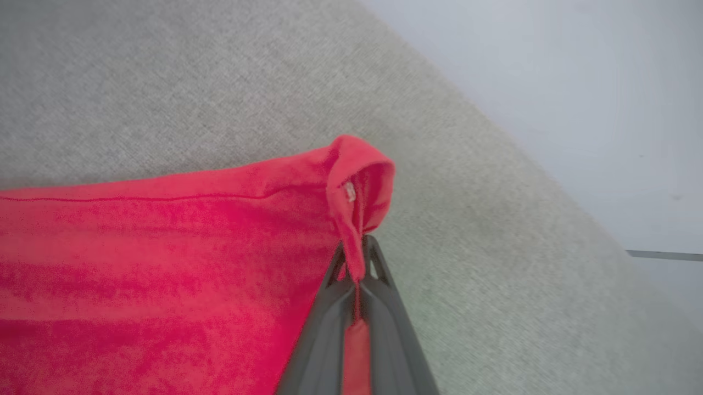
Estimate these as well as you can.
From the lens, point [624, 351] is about 194mm away.
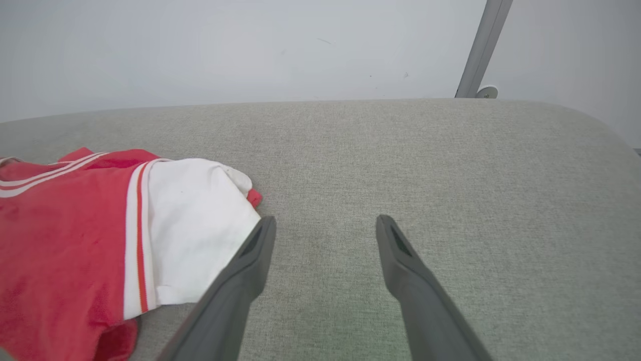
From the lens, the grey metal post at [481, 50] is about 454mm away.
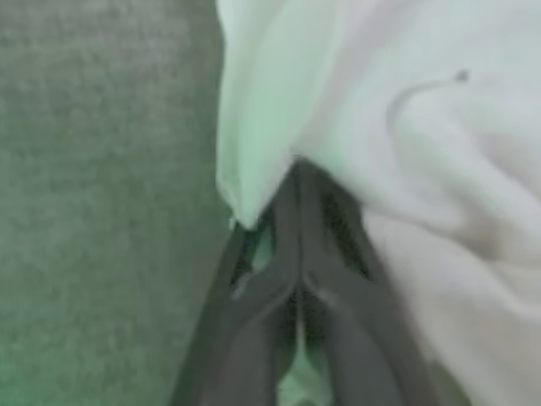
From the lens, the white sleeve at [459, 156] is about 99mm away.
